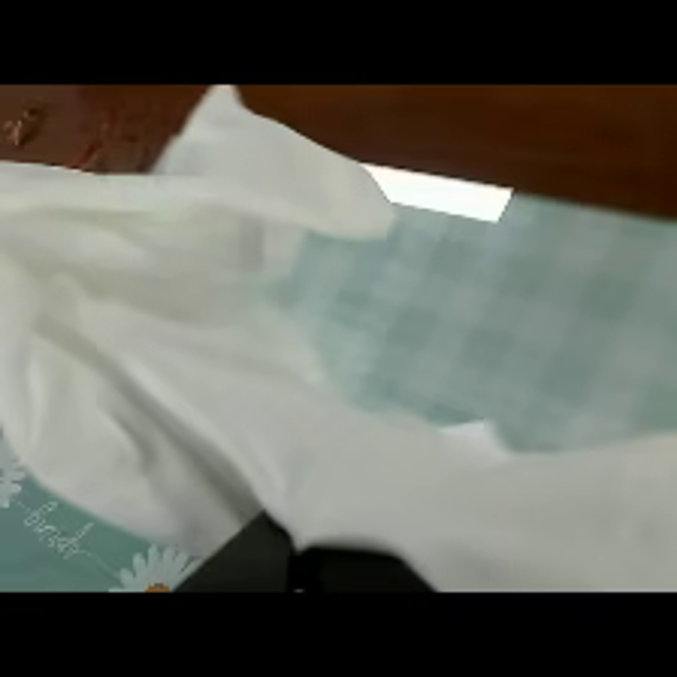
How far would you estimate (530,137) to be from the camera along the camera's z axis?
69.0cm

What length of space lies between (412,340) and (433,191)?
0.569ft

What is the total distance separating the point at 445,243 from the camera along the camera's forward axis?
2.230 ft

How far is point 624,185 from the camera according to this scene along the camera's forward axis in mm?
623

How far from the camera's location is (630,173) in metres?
0.62

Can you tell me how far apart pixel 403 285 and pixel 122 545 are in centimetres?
38.7

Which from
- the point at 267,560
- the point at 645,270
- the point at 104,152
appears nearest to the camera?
the point at 267,560

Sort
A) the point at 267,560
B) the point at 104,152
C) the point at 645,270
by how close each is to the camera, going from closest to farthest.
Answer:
the point at 267,560, the point at 645,270, the point at 104,152

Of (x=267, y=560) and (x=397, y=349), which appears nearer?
(x=267, y=560)

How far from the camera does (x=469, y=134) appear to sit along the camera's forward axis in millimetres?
725

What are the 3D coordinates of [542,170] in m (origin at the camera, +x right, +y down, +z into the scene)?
(0.239, -0.198, 0.667)

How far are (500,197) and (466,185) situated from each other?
0.04 metres

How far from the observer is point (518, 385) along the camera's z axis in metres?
0.59

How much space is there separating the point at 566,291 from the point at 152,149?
2.010ft

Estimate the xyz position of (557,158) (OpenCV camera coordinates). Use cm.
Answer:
(25.2, -20.9, 66.5)

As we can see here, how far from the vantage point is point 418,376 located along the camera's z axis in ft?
2.09

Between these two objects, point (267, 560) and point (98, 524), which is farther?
point (98, 524)

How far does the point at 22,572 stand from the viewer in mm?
752

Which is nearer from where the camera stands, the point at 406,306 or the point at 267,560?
the point at 267,560

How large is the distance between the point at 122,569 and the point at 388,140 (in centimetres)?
54.1

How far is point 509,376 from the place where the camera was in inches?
23.58

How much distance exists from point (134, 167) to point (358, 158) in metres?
0.35

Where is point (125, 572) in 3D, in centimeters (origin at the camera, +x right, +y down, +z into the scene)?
(-16.9, 19.7, 69.4)
